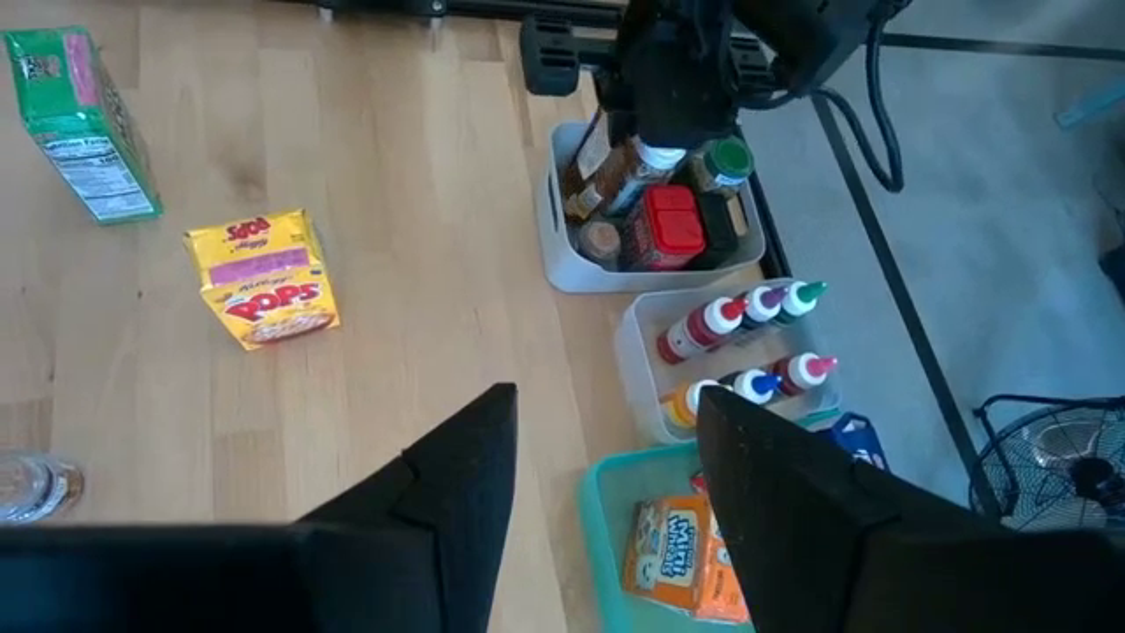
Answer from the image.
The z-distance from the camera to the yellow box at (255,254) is 0.34 metres.
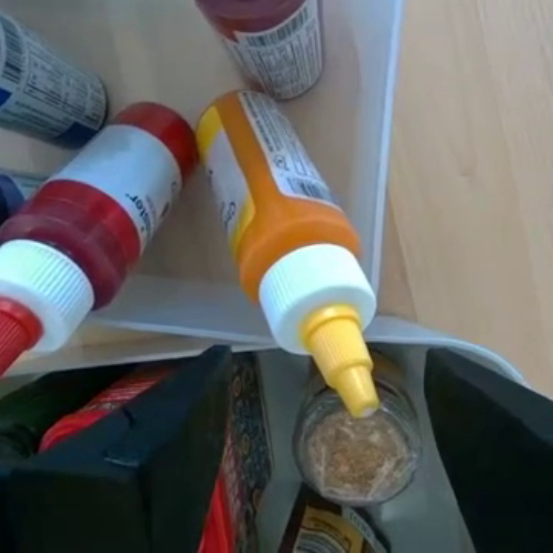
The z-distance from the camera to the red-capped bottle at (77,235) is 0.13 metres.
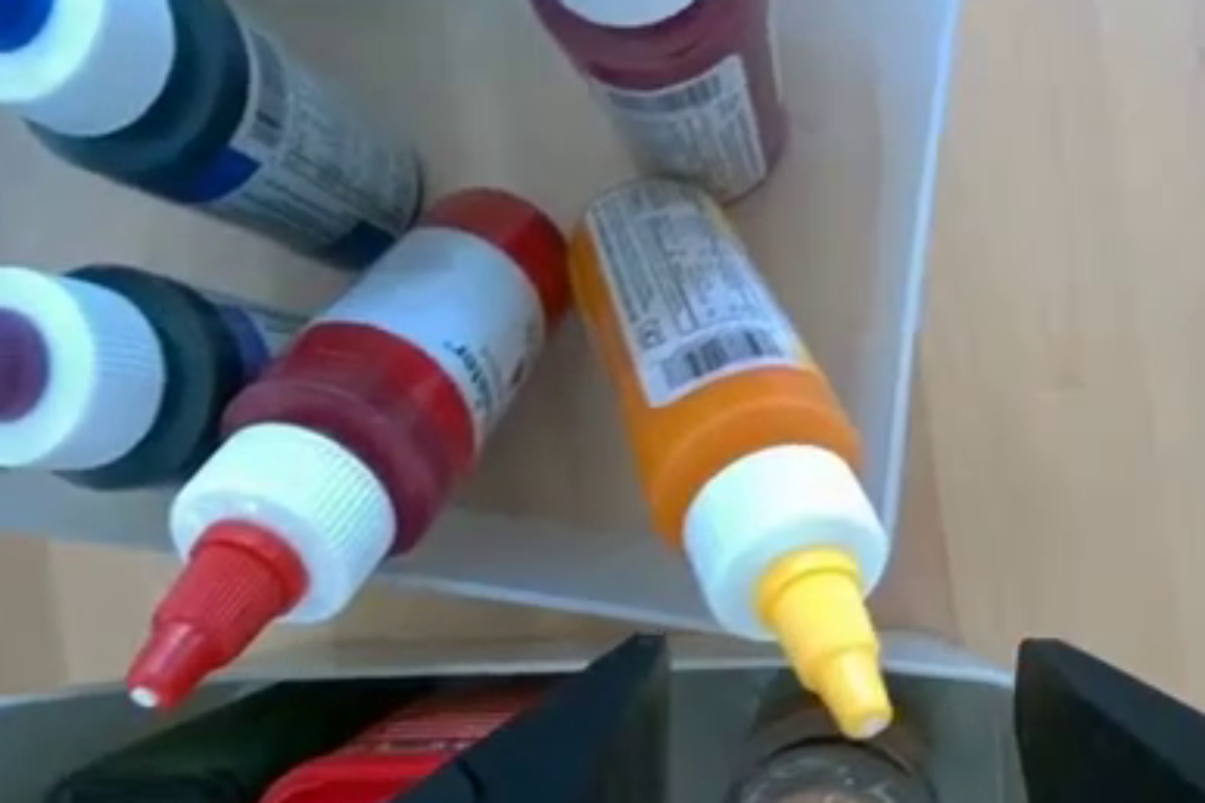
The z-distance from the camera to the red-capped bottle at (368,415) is 0.15 metres.
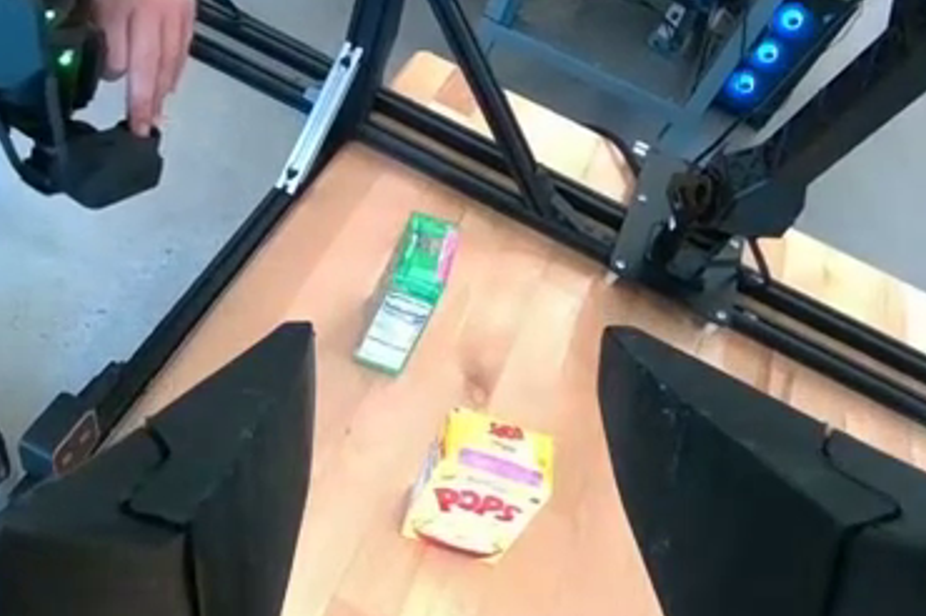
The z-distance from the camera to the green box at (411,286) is 0.59 metres.
